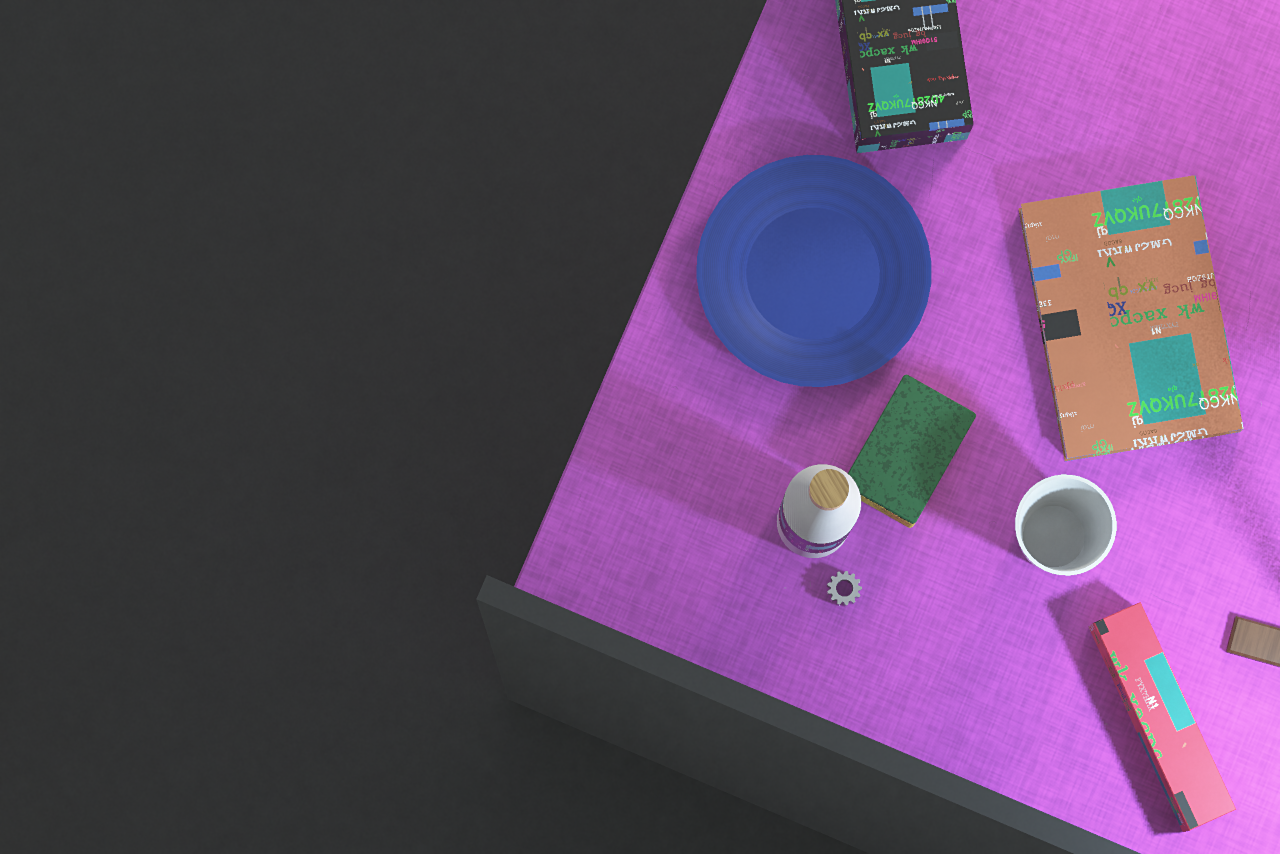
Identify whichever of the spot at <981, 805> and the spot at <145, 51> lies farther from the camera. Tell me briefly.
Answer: Looks like the spot at <145, 51>.
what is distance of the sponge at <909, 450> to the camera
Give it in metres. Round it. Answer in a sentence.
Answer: I'd estimate 3.3 metres.
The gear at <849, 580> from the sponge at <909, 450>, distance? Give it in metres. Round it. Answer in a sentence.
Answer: It's about 0.1 metres.
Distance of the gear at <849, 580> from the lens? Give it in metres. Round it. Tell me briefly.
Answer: Looks like 3.3 metres.
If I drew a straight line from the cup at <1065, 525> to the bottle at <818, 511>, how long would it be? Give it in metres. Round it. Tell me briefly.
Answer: 0.3 metres or so.
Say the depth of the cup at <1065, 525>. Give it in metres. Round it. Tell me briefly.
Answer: 3.4 metres.
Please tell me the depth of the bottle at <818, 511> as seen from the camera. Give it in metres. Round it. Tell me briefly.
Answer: 3.2 metres, roughly.
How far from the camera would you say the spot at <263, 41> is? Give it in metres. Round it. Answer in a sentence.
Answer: I'd estimate 4.4 metres.
